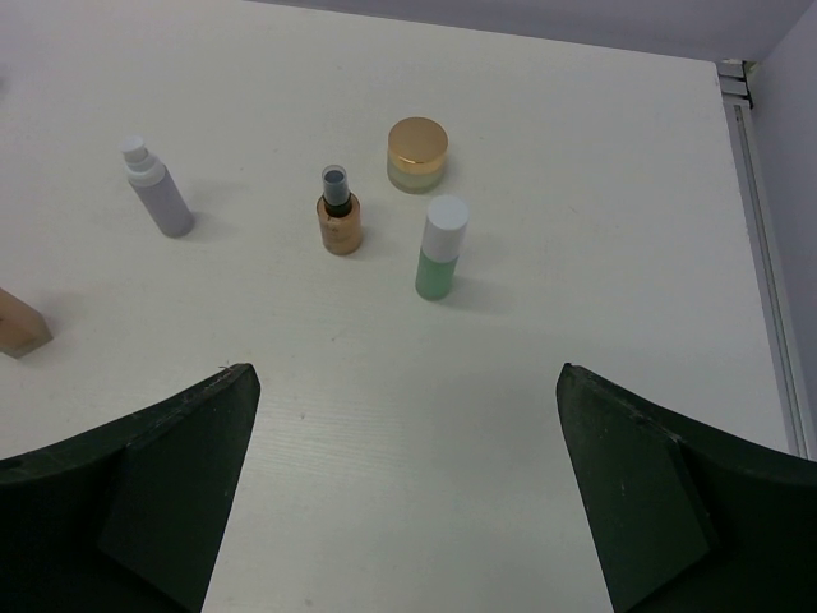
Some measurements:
For the green-white bottle located at (x=447, y=217) to have a larger x coordinate than the grey bottle located at (x=148, y=175), which way must the x-axis increase across the image: left or right?
Answer:
right
After a horizontal flip of the picture, which one should I tell a viewer is the rightmost, the grey bottle located at (x=148, y=175) or the gold-lidded jar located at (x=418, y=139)?
Answer:
the grey bottle
